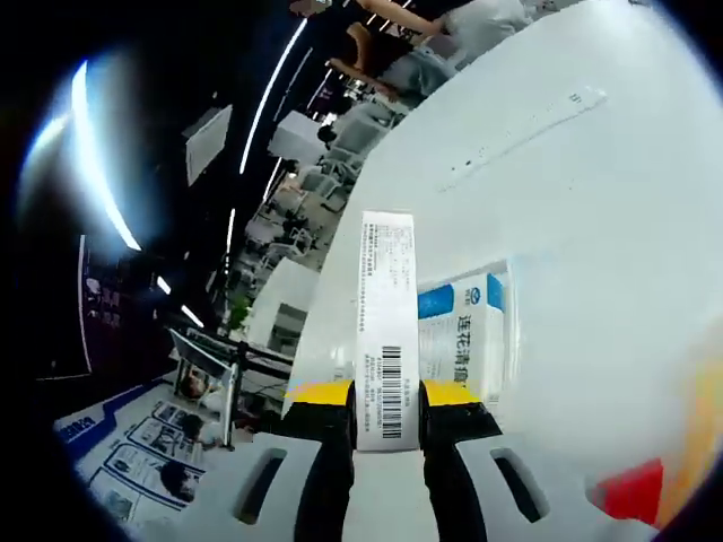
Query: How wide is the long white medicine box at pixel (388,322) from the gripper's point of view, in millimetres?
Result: 28
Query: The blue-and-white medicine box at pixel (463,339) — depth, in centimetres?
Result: 17.0
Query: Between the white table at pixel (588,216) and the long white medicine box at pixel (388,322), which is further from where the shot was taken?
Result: white table
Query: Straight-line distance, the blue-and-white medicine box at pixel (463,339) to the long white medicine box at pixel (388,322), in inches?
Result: 3.4
